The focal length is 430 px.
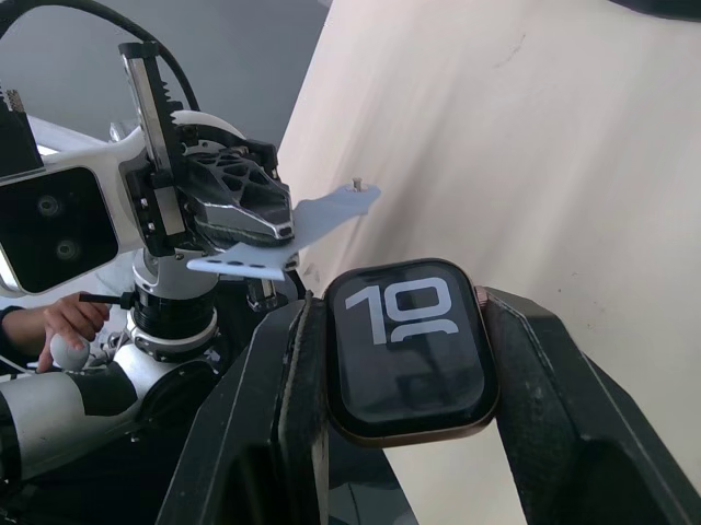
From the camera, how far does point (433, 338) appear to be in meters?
0.085

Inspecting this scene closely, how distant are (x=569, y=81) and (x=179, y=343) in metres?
0.293

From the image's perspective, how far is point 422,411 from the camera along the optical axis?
7.6cm

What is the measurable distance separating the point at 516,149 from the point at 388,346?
0.157 metres

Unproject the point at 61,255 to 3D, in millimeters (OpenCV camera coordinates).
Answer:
(-107, -2, 160)

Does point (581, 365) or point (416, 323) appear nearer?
point (581, 365)

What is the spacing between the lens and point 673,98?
0.476 ft

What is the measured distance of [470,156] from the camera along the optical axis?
0.237 metres

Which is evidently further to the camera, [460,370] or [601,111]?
[601,111]

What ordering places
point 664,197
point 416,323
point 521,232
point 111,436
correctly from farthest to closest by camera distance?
point 111,436, point 521,232, point 664,197, point 416,323

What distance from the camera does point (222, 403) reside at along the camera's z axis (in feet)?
0.207

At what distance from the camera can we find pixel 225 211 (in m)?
0.125

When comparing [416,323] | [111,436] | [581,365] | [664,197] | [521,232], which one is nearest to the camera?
[581,365]

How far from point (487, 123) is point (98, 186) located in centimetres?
18.9

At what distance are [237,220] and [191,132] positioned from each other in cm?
7.9

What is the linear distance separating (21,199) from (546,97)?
0.217 metres

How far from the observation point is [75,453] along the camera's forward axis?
10.92 inches

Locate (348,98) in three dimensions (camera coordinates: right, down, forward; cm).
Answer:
(-0.1, -16.7, 44.6)

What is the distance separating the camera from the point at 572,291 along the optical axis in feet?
0.518

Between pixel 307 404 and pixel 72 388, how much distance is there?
295mm

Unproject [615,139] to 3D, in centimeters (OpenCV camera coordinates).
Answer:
(9.9, -4.5, 16.0)

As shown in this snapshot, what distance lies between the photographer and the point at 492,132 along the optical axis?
0.741 feet

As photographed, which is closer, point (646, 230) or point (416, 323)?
point (416, 323)
